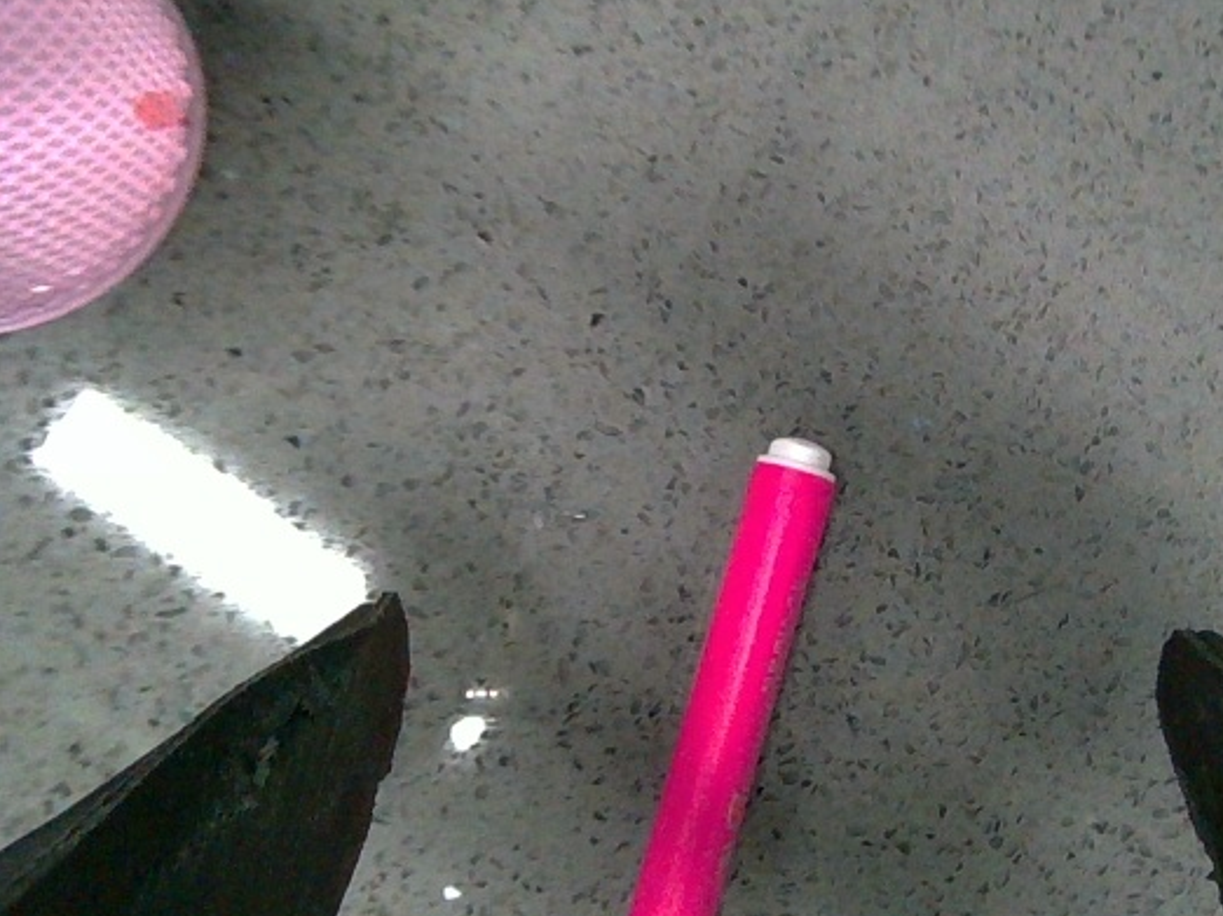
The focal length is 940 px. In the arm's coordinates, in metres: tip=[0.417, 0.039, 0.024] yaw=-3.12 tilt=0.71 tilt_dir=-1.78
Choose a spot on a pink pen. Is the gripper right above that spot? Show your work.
Pink pen: at (790, 495)
Going straight down, the gripper lands at: (672, 623)
Offset right in the picture ~ 0.018 m
Offset up in the picture ~ 0.023 m
Picture right, in the arm's axes = (cos(yaw), sin(yaw)) = (cos(-3.12), sin(-3.12)) = (-1.000, -0.022)
Picture up, in the arm's axes = (-sin(yaw), cos(yaw)) = (0.022, -1.000)
Move = offset right * picture right + offset up * picture up = 0.018 * (-1.000, -0.022) + 0.023 * (0.022, -1.000) = (-0.017, -0.023) m
Goal = tip + move = (0.417, 0.039) + (-0.017, -0.023) = (0.400, 0.016) m
Distance to move = sqrt((-0.017)**2 + (-0.023)**2) = 0.029 m
Lined up (within 0.02 m)? 0.029 >= 0.02, so no
